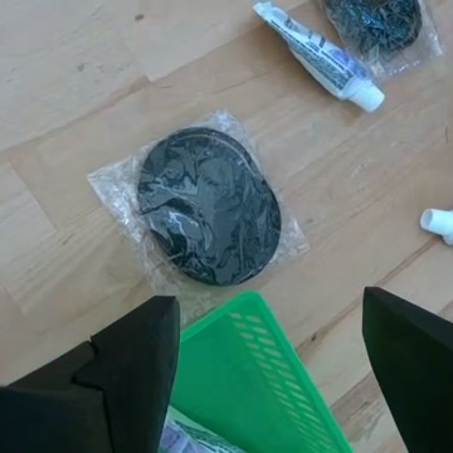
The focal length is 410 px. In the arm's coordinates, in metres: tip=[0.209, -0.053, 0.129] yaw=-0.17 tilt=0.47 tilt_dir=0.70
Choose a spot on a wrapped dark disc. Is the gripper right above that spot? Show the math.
Wrapped dark disc: at (209, 204)
Where the gripper would land: (176, 265)
Offset right in the picture ≈ 0.019 m
Offset up in the picture ≈ 0.036 m
Picture right, in the arm's axes = (cos(yaw), sin(yaw)) = (cos(-0.17), sin(-0.17)) = (0.986, -0.169)
Picture up, in the arm's axes = (-sin(yaw), cos(yaw)) = (0.169, 0.986)
Move = offset right × picture right + offset up × picture up = 0.019 × (0.986, -0.169) + 0.036 × (0.169, 0.986) = (0.025, 0.032) m
New position = tip + move = (0.209, -0.053) + (0.025, 0.032) = (0.234, -0.021) m
Length of the move = √(0.025² + 0.032²) = 0.041 m
Lined up (within 0.02 m)? 0.041 ≥ 0.02, so no
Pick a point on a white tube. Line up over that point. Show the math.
White tube: at (191, 436)
Where the gripper would land: (176, 265)
Offset right in the picture ≈ 0.005 m
Offset up in the picture ≈ -0.094 m
Picture right, in the arm's axes = (cos(yaw), sin(yaw)) = (cos(-0.17), sin(-0.17)) = (0.986, -0.169)
Picture up, in the arm's axes = (-sin(yaw), cos(yaw)) = (0.169, 0.986)
Move = offset right × picture right + offset up × picture up = 0.005 × (0.986, -0.169) + (-0.094) × (0.169, 0.986) = (-0.011, -0.094) m
New position = tip + move = (0.209, -0.053) + (-0.011, -0.094) = (0.198, -0.147) m
Length of the move = √((-0.011)² + (-0.094)²) = 0.095 m
Lined up to begin with (within 0.02 m)? 0.095 ≥ 0.02, so no
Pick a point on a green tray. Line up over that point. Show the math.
Green tray: at (247, 359)
Where the gripper would land: (176, 265)
Offset right in the picture ≈ 0.044 m
Offset up in the picture ≈ -0.059 m
Picture right, in the arm's axes = (cos(yaw), sin(yaw)) = (cos(-0.17), sin(-0.17)) = (0.986, -0.169)
Picture up, in the arm's axes = (-sin(yaw), cos(yaw)) = (0.169, 0.986)
Move = offset right × picture right + offset up × picture up = 0.044 × (0.986, -0.169) + (-0.059) × (0.169, 0.986) = (0.033, -0.066) m
New position = tip + move = (0.209, -0.053) + (0.033, -0.066) = (0.242, -0.119) m
Length of the move = √(0.033² + (-0.066)²) = 0.074 m
Lined up to begin with (within 0.02 m)? 0.074 ≥ 0.02, so no
